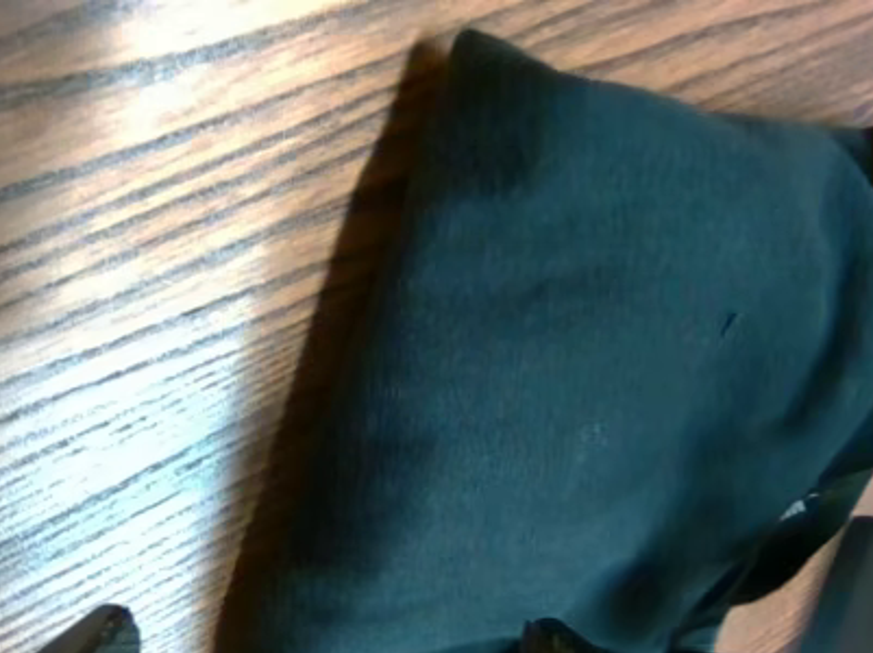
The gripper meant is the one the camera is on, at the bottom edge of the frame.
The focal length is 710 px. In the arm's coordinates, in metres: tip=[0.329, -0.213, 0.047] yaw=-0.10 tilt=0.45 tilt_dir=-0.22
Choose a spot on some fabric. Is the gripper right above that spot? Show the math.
Fabric: at (695, 290)
Where the gripper would land: (206, 437)
Error right in the picture ~ 0.098 m
Error up in the picture ~ 0.024 m
Picture right, in the arm's axes = (cos(yaw), sin(yaw)) = (cos(-0.10), sin(-0.10)) = (0.995, -0.100)
Picture up, in the arm's axes = (-sin(yaw), cos(yaw)) = (0.100, 0.995)
Move = error right * picture right + error up * picture up = 0.098 * (0.995, -0.100) + 0.024 * (0.100, 0.995) = (0.100, 0.014) m
Goal = tip + move = (0.329, -0.213) + (0.100, 0.014) = (0.429, -0.199) m
Distance to move = sqrt(0.100**2 + 0.014**2) = 0.101 m
Lined up (within 0.02 m)? 0.101 >= 0.02, so no
